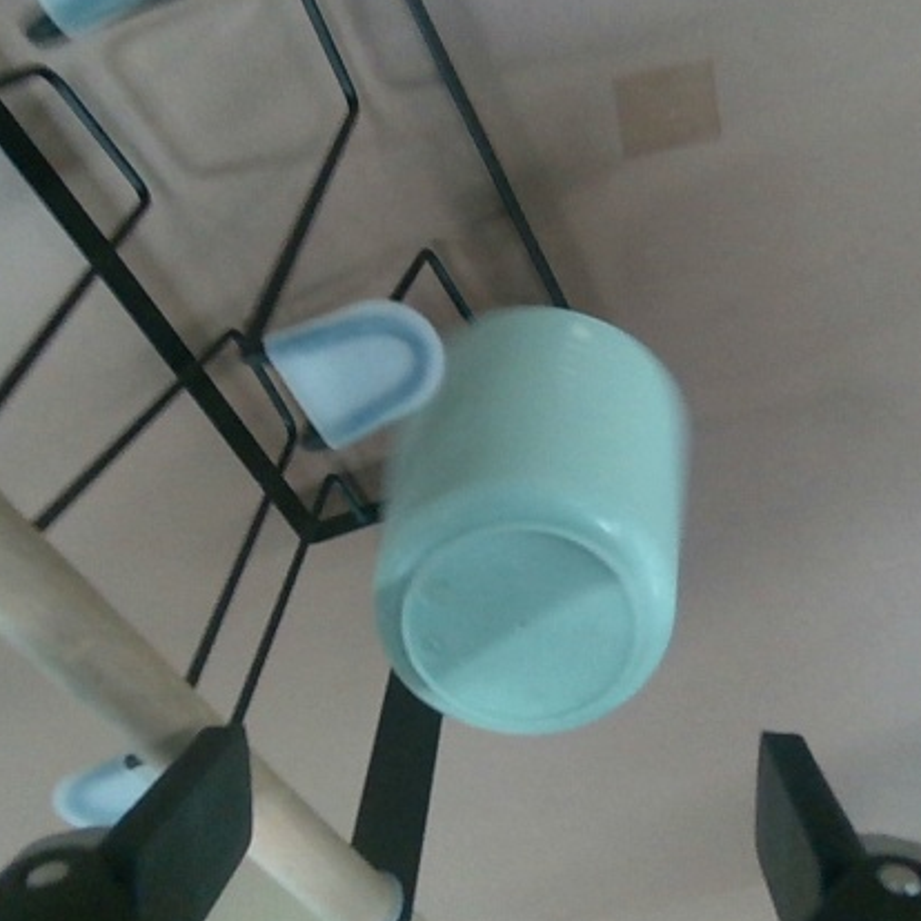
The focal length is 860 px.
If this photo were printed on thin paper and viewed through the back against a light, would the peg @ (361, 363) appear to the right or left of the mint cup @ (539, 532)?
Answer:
right
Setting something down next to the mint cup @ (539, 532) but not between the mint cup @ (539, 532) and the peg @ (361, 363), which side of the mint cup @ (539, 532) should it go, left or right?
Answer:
right
